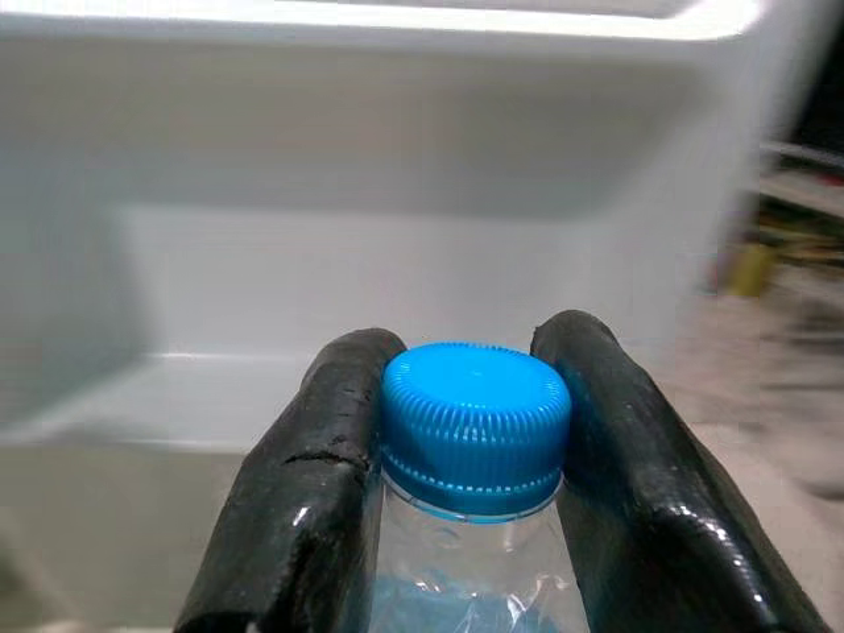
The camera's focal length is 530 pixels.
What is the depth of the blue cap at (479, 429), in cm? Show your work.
Physical size: about 2.6 cm
Endpoints: (384, 429), (567, 429)
Size in the image = 567 - 384 = 183 px
Depth = focal length * physical size / size in the image = 530 * 2.6 / 183 = 7.5 cm
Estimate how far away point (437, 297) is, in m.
0.292
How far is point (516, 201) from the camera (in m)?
0.255
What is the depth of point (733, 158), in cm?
18.1
